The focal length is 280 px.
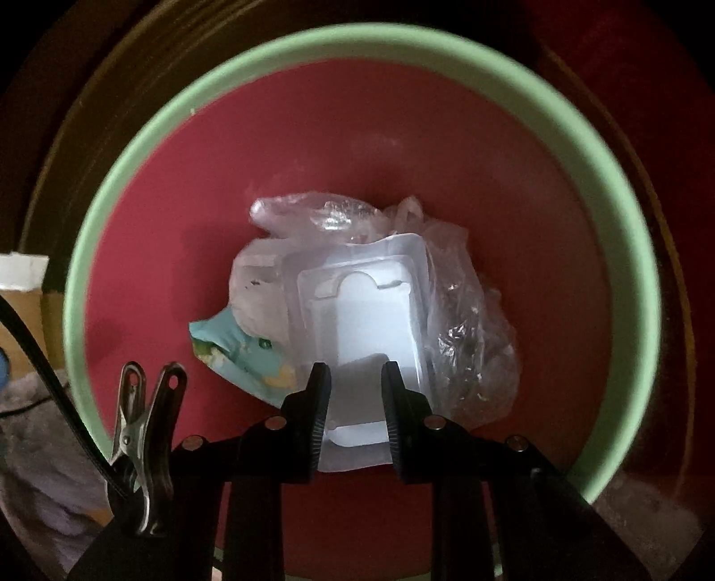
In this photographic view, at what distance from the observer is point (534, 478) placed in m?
0.059

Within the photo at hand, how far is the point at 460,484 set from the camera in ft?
0.193

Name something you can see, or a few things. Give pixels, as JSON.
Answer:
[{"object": "crumpled clear plastic bag", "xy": [469, 340]}, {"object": "clear moulded plastic blister tray", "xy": [371, 309]}, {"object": "teal printed wrapper", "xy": [233, 344]}]

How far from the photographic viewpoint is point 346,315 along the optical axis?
0.129 m
